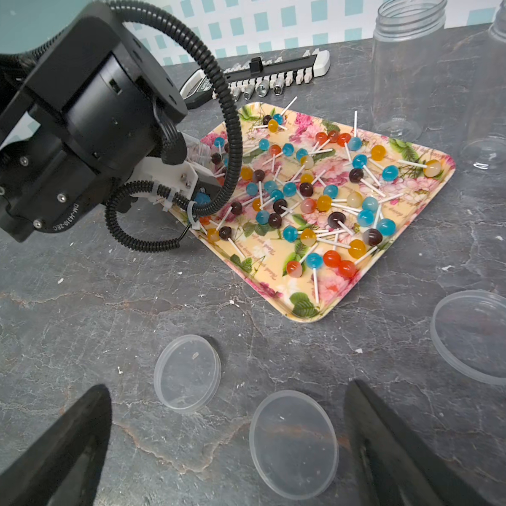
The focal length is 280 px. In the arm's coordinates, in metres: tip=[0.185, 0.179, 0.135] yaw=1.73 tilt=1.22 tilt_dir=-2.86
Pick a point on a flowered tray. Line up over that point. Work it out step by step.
Flowered tray: at (305, 306)
Where the gripper would land: (288, 461)
Gap right in the image ≈ 0.030 m
Gap up in the image ≈ 0.098 m
Image right, in the arm's axes = (cos(yaw), sin(yaw)) = (cos(1.73), sin(1.73)) = (-0.159, 0.987)
Image up, in the arm's axes = (-sin(yaw), cos(yaw)) = (-0.987, -0.159)
Move = gap right × image right + gap up × image up = 0.030 × (-0.159, 0.987) + 0.098 × (-0.987, -0.159) = (-0.101, 0.014) m
Goal = tip + move = (0.185, 0.179) + (-0.101, 0.014) = (0.084, 0.193) m
Length of the move = √((-0.101)² + 0.014²) = 0.102 m
Lined up already (within 0.02 m)? 0.102 ≥ 0.02, so no
